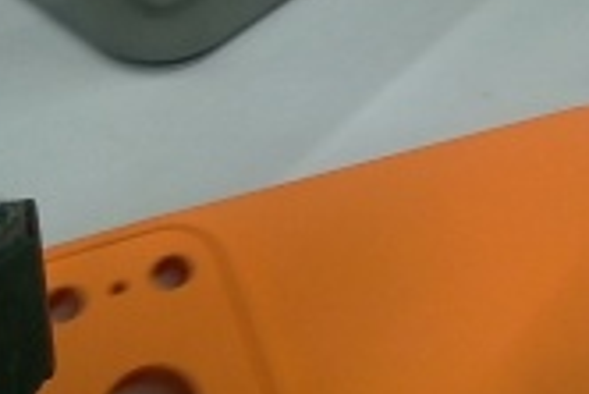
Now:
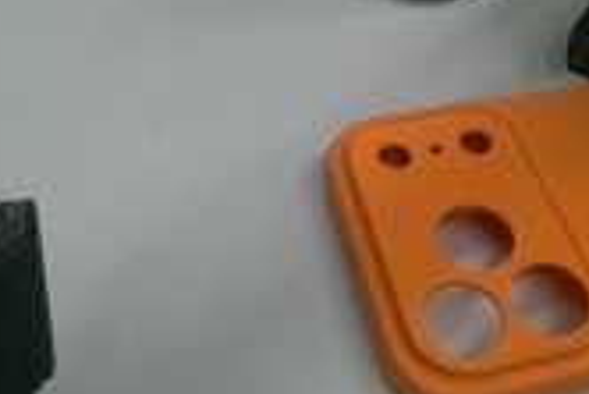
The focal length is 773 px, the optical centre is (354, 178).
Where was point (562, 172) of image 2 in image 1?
[280, 301]
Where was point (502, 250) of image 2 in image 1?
out of view
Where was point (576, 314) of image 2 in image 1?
out of view
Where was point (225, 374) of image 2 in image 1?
out of view
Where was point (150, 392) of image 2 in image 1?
out of view
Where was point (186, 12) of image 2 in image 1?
out of view
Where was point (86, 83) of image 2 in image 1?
out of view
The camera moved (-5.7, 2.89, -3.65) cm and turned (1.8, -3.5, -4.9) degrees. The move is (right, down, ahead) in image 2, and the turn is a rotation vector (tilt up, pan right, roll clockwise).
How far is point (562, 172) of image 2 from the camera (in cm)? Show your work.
In image 1: (280, 301)
Lens distortion: small
With the camera's turn undone = (280, 301) rotated by (-1.8, 3.5, 4.9) degrees = (316, 321)
Parallax in x = 316 - 562 = -246 px
Pixels from centre = 316 - 354 = -38 px
Depth = (focal length * move right - pixels from centre * move ahead) / parallax = (773 * (-5.7) - (-38) * (-3.65)) / (-246) = (-4406.1 - 138.7) / (-246) = -4544.8 / (-246) = 18.5 cm
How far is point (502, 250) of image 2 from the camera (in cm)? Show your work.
In image 1: out of view, so can't triangulate
Estimated depth ~ 17.2 cm
